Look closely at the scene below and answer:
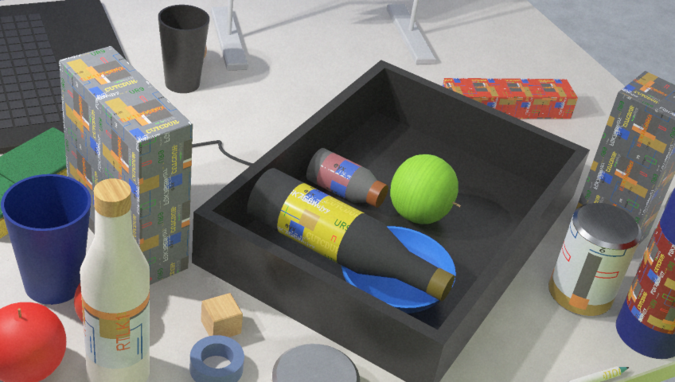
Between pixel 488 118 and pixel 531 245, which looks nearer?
pixel 531 245

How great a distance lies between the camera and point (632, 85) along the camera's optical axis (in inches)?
43.09

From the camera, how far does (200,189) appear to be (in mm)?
1184

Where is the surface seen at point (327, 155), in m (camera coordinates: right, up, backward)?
(-0.012, 0.043, -1.189)

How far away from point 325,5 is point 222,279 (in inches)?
25.11

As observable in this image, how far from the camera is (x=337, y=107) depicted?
4.008ft

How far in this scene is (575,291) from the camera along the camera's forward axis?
42.33 inches

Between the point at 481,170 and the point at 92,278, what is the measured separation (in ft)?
1.94

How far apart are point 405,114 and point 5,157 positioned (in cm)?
51.3

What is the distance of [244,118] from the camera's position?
4.286 ft

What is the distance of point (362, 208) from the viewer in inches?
46.78

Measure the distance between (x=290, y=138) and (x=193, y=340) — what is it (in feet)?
0.91

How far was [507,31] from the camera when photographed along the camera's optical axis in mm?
1570

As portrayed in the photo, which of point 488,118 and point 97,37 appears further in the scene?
point 97,37

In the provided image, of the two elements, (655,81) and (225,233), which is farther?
(655,81)

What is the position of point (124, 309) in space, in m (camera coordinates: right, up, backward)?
(-0.187, -0.105, -0.867)

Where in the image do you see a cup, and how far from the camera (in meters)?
(48,248), 0.954 meters

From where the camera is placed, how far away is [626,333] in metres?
1.07
